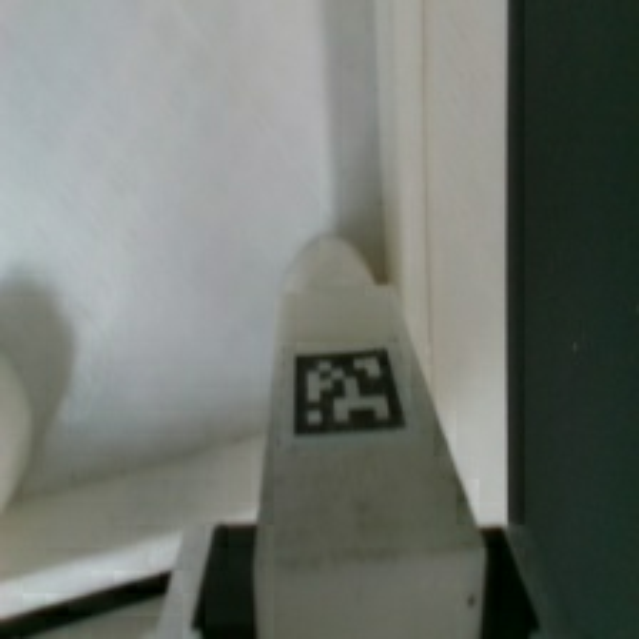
**Report the depth value at point (594, 340). Report lengths in cm. Number only.**
16.0

**How far is point (124, 423) from me, looking through this camera? Report lengths in cm. Number only.**
14.9

**What distance is point (417, 155) from the camera at? Report lengths in cm. Number only.**
11.4

